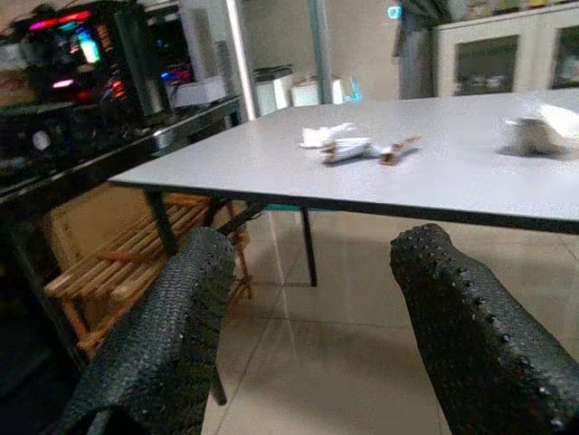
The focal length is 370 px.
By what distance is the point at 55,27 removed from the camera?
3.727ft

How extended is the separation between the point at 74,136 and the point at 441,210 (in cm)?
105.1

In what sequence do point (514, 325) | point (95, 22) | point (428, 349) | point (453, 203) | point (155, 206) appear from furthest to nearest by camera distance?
point (95, 22) → point (155, 206) → point (453, 203) → point (428, 349) → point (514, 325)

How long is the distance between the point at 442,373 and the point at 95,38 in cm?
136.9

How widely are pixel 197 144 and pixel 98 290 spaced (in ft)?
1.34

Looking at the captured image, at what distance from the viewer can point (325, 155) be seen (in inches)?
24.70

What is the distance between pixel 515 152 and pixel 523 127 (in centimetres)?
4.3

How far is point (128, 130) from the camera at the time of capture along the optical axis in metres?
1.15

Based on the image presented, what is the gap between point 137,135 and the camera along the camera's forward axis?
3.753 ft

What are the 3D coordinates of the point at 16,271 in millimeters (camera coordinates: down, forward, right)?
(134, 866, -638)

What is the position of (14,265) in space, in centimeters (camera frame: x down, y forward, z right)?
(11.8, 85.8, -63.8)

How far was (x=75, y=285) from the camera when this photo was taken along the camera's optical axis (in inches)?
33.76

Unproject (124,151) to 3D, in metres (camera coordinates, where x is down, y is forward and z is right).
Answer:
(-0.182, 1.072, -0.477)

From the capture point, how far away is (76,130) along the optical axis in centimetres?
106.8

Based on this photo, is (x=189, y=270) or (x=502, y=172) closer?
(x=189, y=270)

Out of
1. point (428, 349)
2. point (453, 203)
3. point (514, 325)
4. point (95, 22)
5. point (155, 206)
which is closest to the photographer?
point (514, 325)

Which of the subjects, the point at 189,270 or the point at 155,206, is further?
the point at 155,206

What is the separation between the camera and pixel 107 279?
872 millimetres

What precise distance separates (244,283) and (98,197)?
1.893 feet

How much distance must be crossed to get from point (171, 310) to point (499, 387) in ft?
0.18

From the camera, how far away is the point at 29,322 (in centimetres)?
92.1

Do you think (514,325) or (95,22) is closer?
(514,325)

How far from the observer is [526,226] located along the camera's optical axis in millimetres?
336
